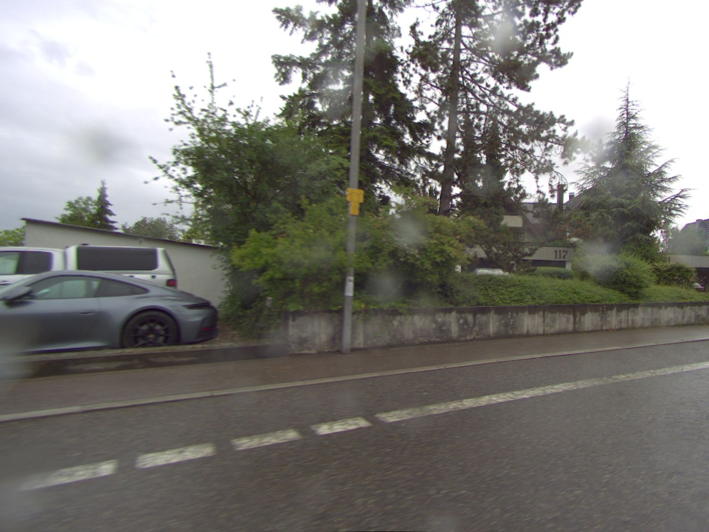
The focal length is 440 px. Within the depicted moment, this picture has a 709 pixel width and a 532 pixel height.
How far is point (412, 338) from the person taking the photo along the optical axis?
7989 millimetres

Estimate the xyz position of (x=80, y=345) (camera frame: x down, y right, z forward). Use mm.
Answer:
(1053, -3751, 6280)

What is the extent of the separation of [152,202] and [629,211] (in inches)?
844

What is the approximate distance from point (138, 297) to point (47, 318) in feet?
3.55

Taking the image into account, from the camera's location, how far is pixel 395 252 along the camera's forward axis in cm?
823

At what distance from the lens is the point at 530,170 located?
10916 mm

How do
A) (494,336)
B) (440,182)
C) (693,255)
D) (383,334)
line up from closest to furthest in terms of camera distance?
(383,334) → (494,336) → (440,182) → (693,255)

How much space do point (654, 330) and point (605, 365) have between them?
19.4 feet

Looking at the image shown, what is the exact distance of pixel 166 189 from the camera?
9435 millimetres

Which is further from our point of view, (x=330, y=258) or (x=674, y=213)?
(x=674, y=213)

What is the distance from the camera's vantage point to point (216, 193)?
8.62 m

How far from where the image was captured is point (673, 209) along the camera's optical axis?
21.5 metres

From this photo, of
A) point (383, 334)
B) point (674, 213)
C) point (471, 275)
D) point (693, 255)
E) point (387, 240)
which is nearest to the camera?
point (383, 334)

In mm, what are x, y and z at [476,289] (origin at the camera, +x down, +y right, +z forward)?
(511, 2725, 9566)

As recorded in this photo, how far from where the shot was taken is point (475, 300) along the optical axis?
351 inches

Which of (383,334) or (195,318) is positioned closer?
(195,318)

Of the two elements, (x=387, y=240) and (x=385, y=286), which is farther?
(x=385, y=286)

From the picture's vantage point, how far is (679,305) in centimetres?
1164

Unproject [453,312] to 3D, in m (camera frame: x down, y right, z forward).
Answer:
(0.88, 1.94, 8.41)

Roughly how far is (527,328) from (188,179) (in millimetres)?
7666

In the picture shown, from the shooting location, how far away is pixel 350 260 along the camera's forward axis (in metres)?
7.05

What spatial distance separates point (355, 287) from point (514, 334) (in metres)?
3.54

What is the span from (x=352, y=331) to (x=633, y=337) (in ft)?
21.4
